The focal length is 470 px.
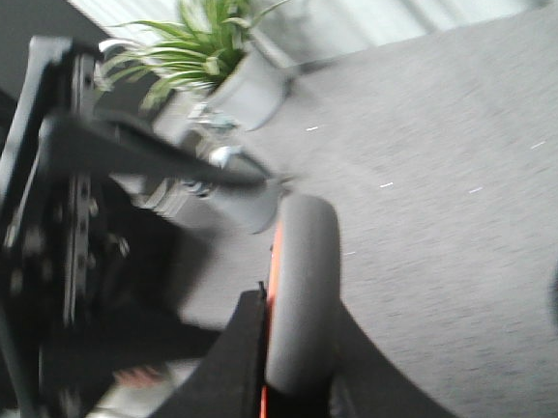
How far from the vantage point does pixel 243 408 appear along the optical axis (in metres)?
0.068

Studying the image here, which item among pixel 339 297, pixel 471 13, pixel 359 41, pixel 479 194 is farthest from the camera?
pixel 359 41

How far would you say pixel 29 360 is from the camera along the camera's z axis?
195 millimetres

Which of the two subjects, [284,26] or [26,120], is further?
[284,26]

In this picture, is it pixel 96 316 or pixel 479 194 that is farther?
pixel 479 194

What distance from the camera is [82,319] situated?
19.8 cm

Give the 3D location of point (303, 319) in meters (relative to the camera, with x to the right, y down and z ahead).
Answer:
(0.004, 0.017, 0.074)

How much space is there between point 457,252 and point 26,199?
371mm

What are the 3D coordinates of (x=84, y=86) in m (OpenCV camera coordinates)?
(-0.077, -0.049, 0.190)

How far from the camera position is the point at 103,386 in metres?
0.218

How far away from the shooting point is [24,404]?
0.658 feet

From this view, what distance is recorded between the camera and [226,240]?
0.877 metres

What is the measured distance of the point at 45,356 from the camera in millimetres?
193

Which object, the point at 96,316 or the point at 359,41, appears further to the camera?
the point at 359,41

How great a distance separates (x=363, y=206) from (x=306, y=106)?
17.13 inches

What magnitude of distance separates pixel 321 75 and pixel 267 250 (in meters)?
0.471

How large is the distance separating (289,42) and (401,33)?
388 millimetres

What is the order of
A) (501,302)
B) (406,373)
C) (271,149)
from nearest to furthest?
1. (501,302)
2. (406,373)
3. (271,149)

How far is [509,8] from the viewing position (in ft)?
1.971

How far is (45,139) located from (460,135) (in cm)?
46.9

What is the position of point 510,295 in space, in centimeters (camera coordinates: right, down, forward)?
(18.3, 6.9, 37.6)

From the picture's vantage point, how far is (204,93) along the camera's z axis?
1.112 metres

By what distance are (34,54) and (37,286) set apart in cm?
9.1
